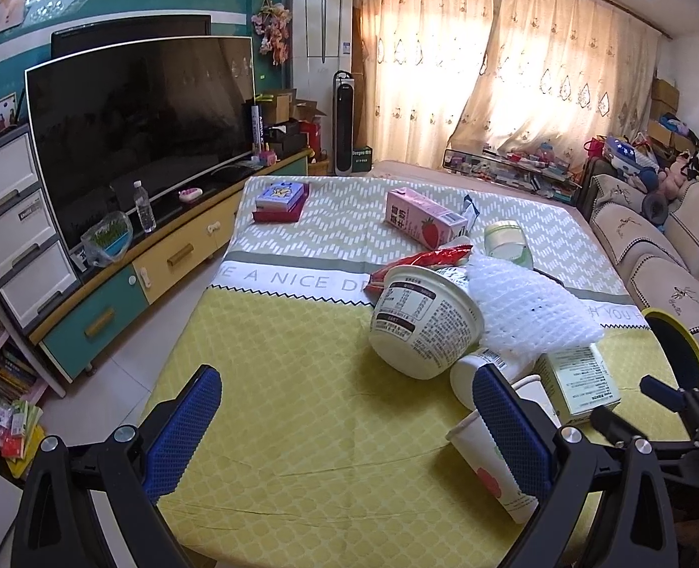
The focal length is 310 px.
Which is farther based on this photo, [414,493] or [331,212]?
[331,212]

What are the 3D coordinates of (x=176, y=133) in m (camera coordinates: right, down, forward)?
(-0.949, -0.830, 1.363)

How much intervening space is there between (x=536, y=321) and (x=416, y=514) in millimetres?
172

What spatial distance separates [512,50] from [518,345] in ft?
9.961

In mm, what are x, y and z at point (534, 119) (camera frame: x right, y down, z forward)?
(1739, -1534, 2203)

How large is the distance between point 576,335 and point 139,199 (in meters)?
1.468

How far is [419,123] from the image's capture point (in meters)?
2.636

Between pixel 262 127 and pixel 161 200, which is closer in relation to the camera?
pixel 161 200

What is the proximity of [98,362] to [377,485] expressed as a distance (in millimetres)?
1461

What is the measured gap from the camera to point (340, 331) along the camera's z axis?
0.293 metres

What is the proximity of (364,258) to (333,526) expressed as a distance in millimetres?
303

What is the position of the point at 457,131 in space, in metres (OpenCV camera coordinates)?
(1.038, -1.450, 2.572)

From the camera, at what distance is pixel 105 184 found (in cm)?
105.3

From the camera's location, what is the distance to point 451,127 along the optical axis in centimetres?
256.2

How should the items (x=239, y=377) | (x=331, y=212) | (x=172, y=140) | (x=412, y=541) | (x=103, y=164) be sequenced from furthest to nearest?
(x=172, y=140) → (x=103, y=164) → (x=331, y=212) → (x=239, y=377) → (x=412, y=541)

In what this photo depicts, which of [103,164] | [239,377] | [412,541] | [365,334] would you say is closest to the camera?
[412,541]

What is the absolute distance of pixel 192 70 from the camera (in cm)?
125.6

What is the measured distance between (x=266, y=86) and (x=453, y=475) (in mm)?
2745

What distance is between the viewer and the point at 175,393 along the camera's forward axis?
22.5 cm

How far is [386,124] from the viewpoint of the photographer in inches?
107.61

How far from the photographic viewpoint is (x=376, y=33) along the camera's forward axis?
7.220ft

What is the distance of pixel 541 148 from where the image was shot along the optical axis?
232.1 cm

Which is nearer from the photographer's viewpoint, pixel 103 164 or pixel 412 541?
pixel 412 541
